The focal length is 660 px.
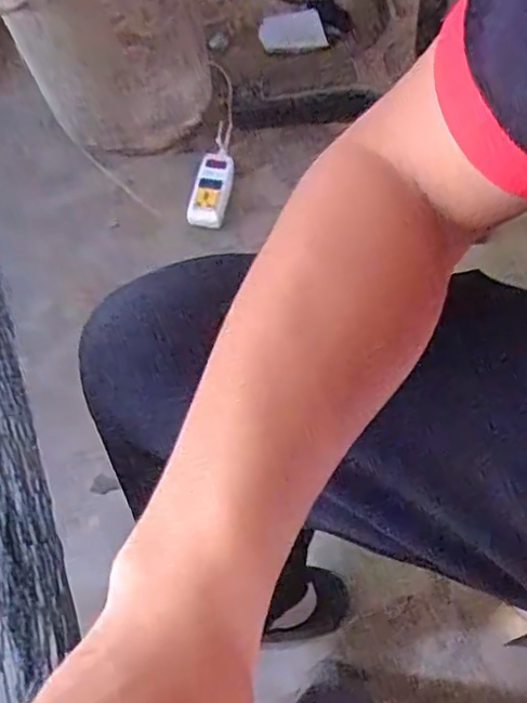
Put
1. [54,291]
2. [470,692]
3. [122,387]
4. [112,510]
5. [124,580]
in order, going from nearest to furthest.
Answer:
1. [124,580]
2. [122,387]
3. [470,692]
4. [112,510]
5. [54,291]

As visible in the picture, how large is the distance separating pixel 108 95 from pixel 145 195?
0.150 metres

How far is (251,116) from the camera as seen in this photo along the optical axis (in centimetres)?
113.6

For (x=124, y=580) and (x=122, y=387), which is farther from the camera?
(x=122, y=387)

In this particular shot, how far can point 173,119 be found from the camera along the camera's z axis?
3.673 ft

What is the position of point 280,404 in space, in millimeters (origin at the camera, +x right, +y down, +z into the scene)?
(7, 20, 245)

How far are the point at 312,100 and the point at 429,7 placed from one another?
0.220m

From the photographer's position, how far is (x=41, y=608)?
589 millimetres

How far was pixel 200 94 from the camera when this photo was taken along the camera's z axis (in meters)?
1.109

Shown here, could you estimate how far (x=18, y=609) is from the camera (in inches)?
22.56

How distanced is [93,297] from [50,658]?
0.619 metres

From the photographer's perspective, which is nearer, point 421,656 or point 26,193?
point 421,656

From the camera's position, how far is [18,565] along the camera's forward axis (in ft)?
1.936

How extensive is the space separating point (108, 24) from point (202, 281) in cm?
78.3

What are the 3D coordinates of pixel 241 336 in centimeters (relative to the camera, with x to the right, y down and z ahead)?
(-0.8, -0.4, 27.1)

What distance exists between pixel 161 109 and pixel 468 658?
89.2 cm

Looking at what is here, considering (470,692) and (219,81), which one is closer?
(470,692)

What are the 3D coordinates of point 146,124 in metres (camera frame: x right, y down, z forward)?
(-0.168, -0.331, 1.097)

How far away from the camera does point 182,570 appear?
0.685ft

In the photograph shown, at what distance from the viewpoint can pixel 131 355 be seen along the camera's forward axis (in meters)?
0.400

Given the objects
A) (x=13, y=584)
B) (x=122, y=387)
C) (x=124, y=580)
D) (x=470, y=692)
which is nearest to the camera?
(x=124, y=580)

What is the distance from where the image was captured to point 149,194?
113.6 cm

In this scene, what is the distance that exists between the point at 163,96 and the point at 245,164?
146mm
